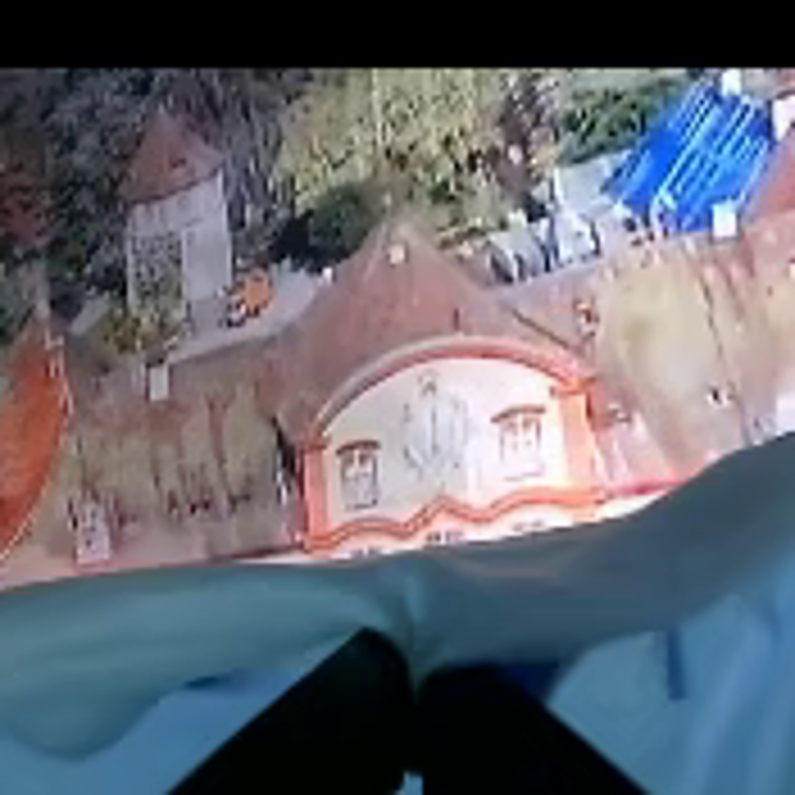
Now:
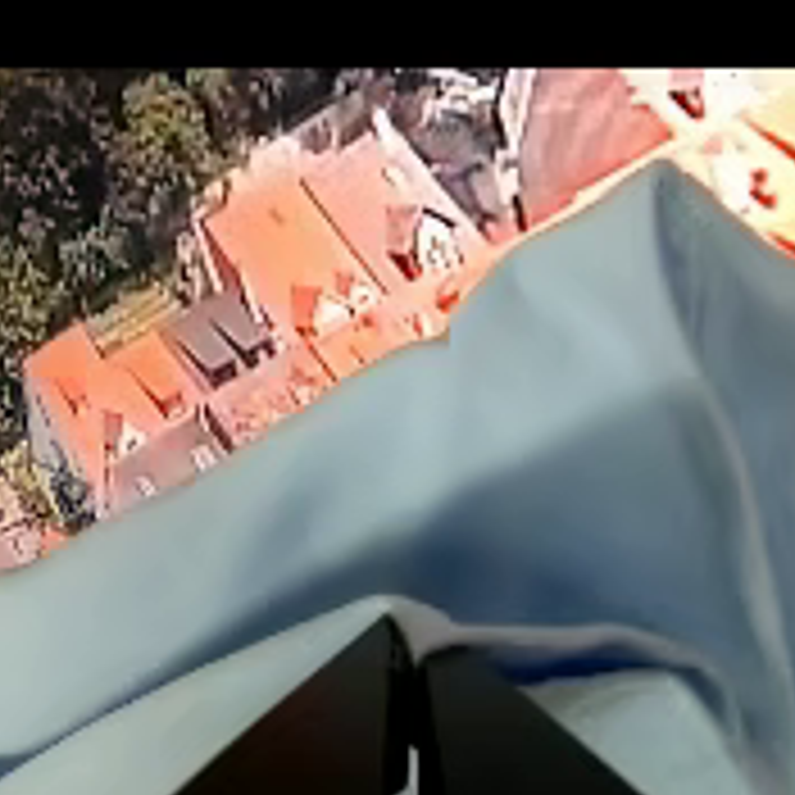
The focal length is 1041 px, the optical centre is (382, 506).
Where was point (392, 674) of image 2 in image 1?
on the gripper
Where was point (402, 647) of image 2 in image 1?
on the gripper
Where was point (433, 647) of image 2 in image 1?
on the gripper
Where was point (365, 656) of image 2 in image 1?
on the gripper
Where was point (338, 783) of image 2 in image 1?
on the gripper
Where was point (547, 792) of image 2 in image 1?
on the gripper
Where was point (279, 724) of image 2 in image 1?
on the gripper
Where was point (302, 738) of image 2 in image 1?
on the gripper
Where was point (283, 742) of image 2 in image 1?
on the gripper
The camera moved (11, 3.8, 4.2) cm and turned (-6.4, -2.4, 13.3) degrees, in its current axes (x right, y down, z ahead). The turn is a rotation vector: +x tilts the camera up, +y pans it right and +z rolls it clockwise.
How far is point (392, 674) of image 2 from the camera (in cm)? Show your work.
In image 1: it moves with the camera, so can't triangulate
Estimated depth ≈ 14.1 cm
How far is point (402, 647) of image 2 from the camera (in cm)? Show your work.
In image 1: it moves with the camera, so can't triangulate
Estimated depth ≈ 15.0 cm
